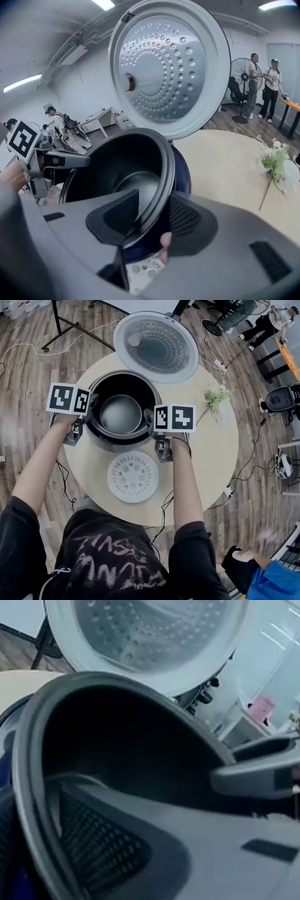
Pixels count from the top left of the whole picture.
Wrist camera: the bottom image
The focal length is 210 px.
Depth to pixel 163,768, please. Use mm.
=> 230 mm
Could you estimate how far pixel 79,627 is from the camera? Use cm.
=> 18.6 cm
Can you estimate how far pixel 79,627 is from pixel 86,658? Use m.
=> 0.035 m
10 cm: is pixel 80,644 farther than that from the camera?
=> yes
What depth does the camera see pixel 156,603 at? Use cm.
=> 21.0 cm
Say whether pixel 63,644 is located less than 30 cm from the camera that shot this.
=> yes
